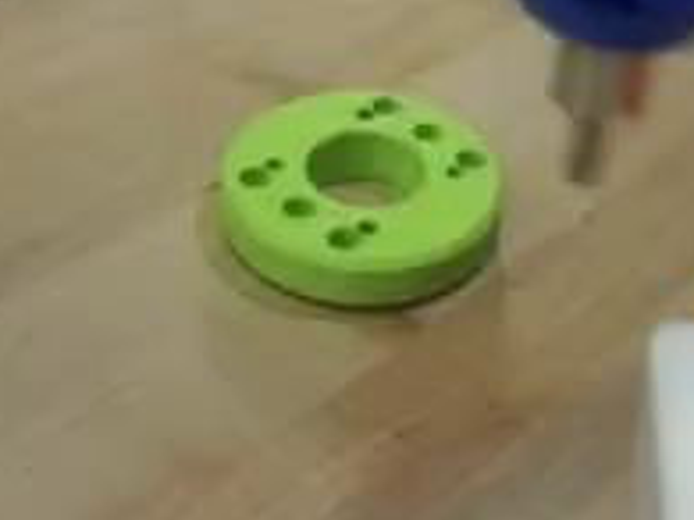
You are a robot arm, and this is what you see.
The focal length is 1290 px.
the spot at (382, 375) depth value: 378 mm.
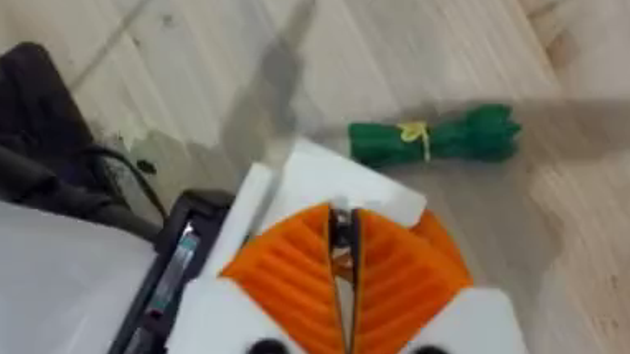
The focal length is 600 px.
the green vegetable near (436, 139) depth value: 351 mm.
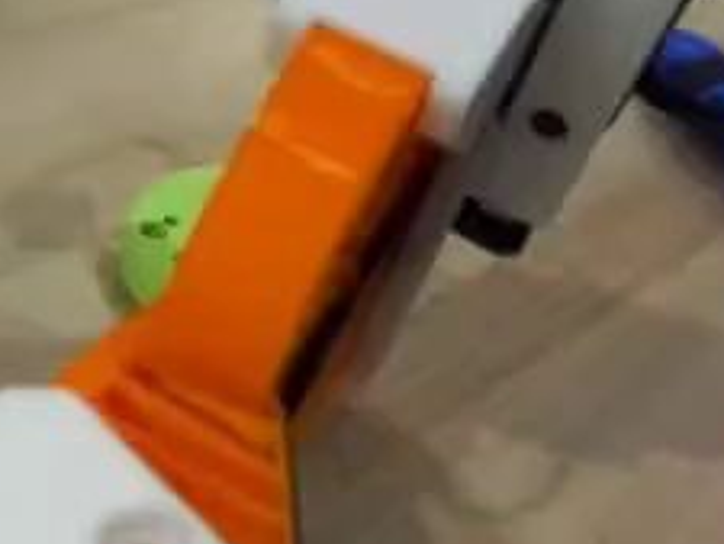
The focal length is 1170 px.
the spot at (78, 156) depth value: 464 mm.
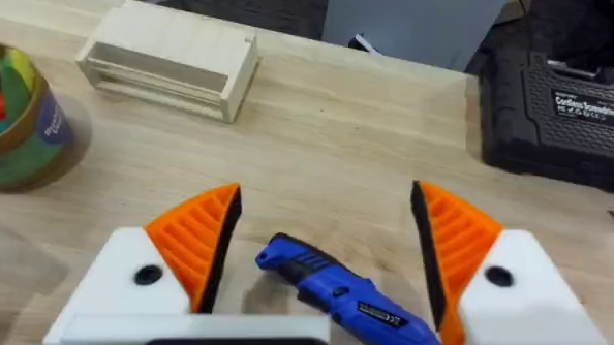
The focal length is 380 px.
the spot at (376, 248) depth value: 429 mm.
